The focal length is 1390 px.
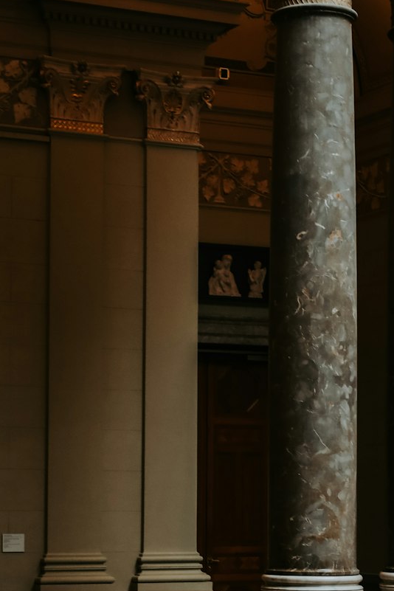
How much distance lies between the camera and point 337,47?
8.04m

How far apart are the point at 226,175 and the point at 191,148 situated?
217cm

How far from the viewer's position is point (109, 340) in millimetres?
11753

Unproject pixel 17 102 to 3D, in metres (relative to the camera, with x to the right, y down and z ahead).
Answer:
(-1.50, -1.61, 11.68)

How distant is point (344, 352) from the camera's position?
7810 millimetres

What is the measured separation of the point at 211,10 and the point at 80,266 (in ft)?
8.33

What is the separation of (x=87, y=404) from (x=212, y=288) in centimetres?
272

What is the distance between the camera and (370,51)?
1514 centimetres

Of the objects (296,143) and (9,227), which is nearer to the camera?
(296,143)

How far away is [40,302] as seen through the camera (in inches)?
459

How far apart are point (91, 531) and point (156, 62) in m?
4.07

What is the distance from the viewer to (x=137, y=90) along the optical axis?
12027 millimetres

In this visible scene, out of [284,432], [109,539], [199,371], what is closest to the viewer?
[284,432]

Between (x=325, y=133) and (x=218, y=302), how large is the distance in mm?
6053

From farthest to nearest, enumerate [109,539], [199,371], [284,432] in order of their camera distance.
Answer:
[199,371] → [109,539] → [284,432]

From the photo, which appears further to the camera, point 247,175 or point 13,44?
point 247,175

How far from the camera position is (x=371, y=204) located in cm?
1523

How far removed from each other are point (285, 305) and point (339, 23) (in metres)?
1.66

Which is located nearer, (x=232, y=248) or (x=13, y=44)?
(x=13, y=44)

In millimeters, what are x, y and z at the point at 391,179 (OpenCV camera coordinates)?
(1206, -718, 8722)

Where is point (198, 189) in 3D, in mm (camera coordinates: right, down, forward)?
(9, -963, 12701)

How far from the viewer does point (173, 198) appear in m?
12.1

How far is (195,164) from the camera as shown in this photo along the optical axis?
40.3 ft
